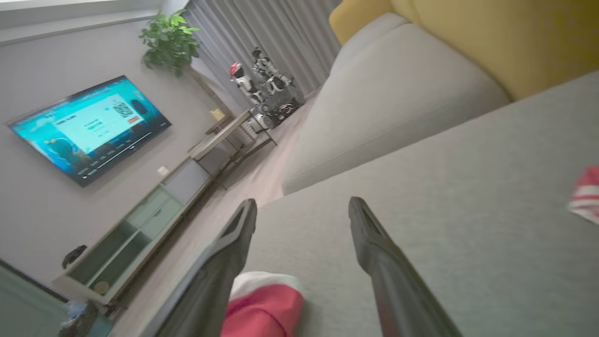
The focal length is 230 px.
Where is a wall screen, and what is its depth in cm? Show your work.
Pixel: (88, 126)
Endpoints: (69, 96), (116, 163)
Size in pixels = sqrt((116 - 69)^2 + (163 - 96)^2) = 82 px
Real size: about 73.7 cm
Depth = focal length * real size / size in pixels = 230 * 73.7 / 82 = 206.7 cm
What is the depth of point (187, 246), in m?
1.85
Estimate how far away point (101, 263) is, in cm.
173.2
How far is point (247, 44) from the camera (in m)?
3.46
